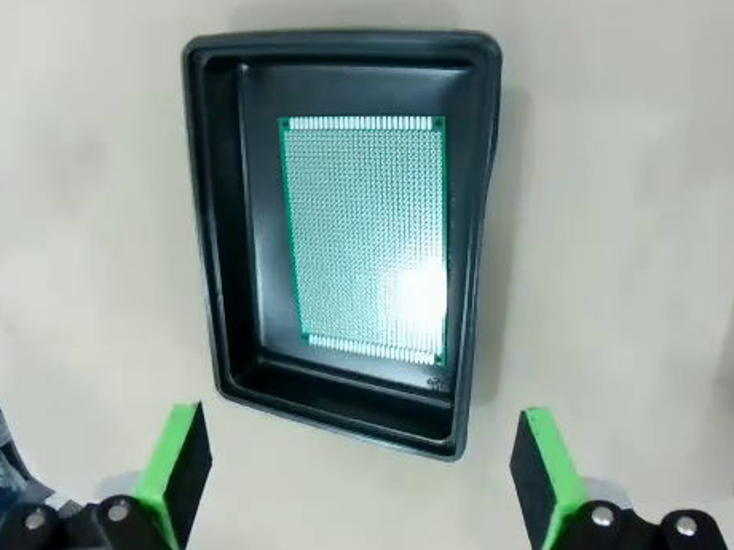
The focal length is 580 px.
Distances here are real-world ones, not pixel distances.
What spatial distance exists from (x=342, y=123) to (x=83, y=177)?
0.182 metres

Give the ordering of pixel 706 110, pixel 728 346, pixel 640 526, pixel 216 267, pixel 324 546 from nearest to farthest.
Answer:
pixel 640 526 < pixel 706 110 < pixel 728 346 < pixel 216 267 < pixel 324 546

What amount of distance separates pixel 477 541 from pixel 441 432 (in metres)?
0.103

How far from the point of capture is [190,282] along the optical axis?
320mm

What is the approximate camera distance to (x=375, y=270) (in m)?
0.272

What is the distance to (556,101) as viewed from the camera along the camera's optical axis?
0.215 m

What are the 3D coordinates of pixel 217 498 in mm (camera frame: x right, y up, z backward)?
(-110, -166, -391)

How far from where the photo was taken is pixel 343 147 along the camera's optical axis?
0.253 m

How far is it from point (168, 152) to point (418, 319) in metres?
0.161

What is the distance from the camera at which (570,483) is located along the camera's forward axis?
104mm

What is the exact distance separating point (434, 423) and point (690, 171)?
165mm

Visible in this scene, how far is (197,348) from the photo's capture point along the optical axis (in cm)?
33.8

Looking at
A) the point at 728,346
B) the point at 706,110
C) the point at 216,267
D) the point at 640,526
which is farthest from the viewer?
the point at 216,267

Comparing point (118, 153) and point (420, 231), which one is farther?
point (118, 153)

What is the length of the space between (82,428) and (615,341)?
0.416m

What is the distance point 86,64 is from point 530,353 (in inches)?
11.49

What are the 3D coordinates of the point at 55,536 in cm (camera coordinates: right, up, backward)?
(-5.7, -4.9, -8.7)

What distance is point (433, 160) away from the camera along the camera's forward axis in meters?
0.240

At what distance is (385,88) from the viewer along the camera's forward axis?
0.236m

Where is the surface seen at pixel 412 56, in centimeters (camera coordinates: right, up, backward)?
(1.8, 8.3, -20.5)

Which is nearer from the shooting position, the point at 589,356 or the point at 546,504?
the point at 546,504

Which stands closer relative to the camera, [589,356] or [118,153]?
[589,356]

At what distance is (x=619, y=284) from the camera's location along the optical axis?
232 millimetres
